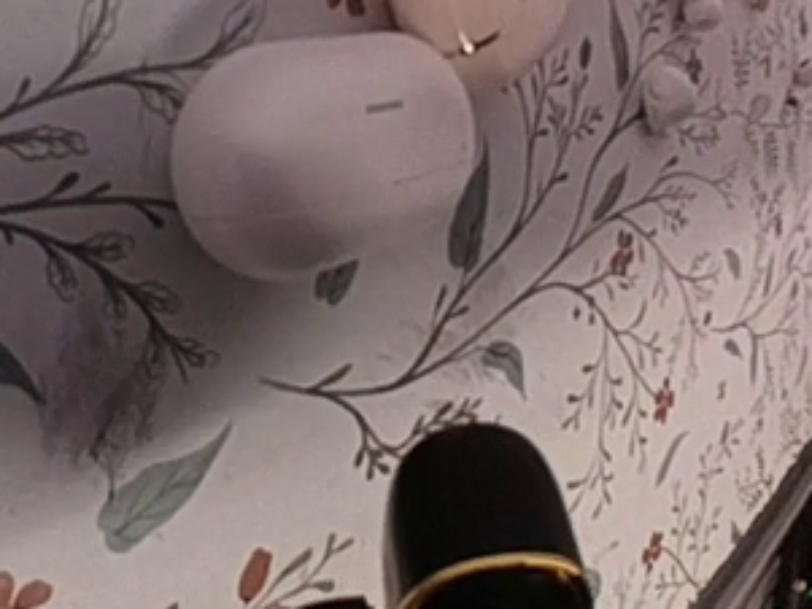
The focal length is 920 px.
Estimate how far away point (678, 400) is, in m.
0.320
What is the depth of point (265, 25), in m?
0.167
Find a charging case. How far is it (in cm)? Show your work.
Position in the image: (319, 149)
Opposite edges: (301, 42), (345, 258)
Apparent size = √((345 - 301)² + (258 - 42)²) = 220 px
Physical size ≈ 3.7 cm
Distance from the camera = focal length × physical size / apparent size = 920 × 3.7 / 220 = 15.5 cm
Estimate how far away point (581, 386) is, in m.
0.262
